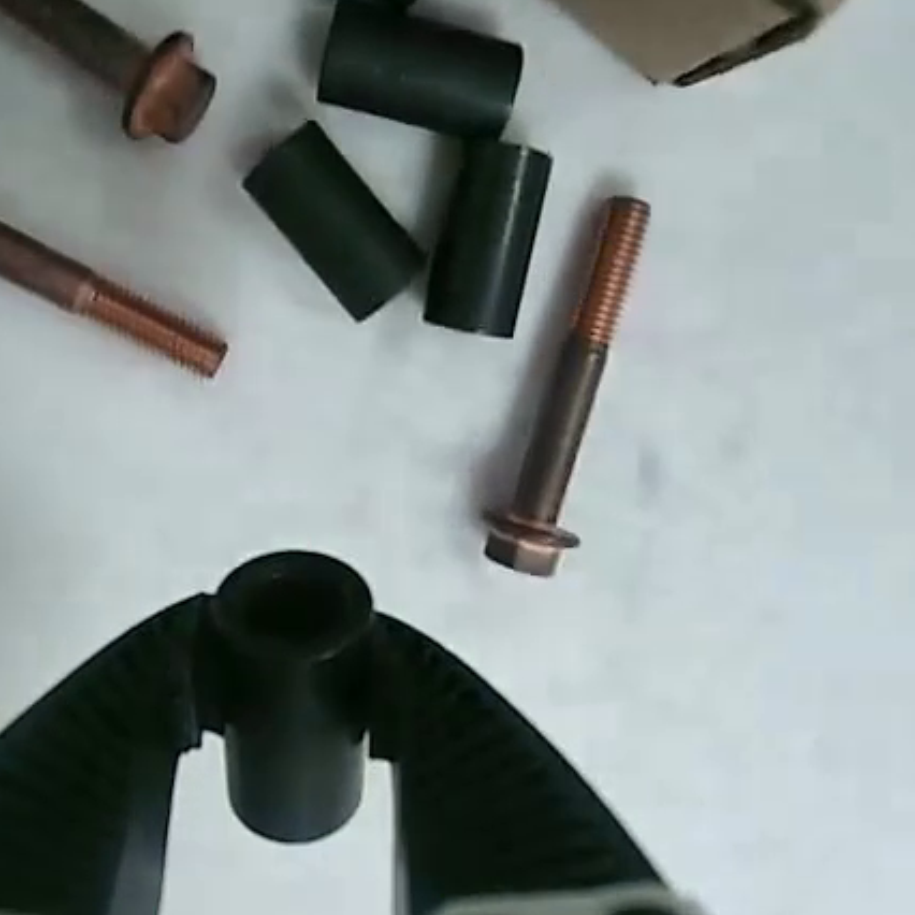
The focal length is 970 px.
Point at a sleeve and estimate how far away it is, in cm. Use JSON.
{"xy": [288, 735], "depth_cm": 12.2}
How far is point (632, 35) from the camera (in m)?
0.171
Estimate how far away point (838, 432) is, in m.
0.200
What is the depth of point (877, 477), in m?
0.202
